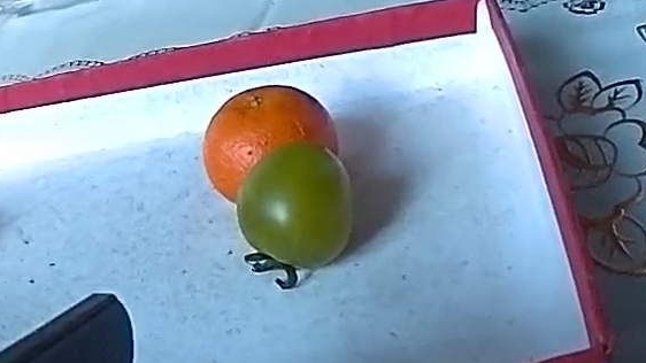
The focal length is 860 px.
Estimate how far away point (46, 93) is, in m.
0.333
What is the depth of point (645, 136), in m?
0.276
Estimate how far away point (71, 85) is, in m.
0.332
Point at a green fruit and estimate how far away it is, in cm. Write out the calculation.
Pixel: (295, 198)
Edge pixels: (294, 144), (294, 267)
Size in the image = 267 - 144 = 123 px
Real size ≈ 3.5 cm
Distance = focal length × real size / size in the image = 860 × 3.5 / 123 = 24.5 cm
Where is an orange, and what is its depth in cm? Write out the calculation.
Pixel: (256, 120)
Edge pixels: (204, 161), (323, 106)
Size in the image = √((323 - 204)² + (161 - 106)²) = 131 px
Real size ≈ 4.2 cm
Distance = focal length × real size / size in the image = 860 × 4.2 / 131 = 27.6 cm
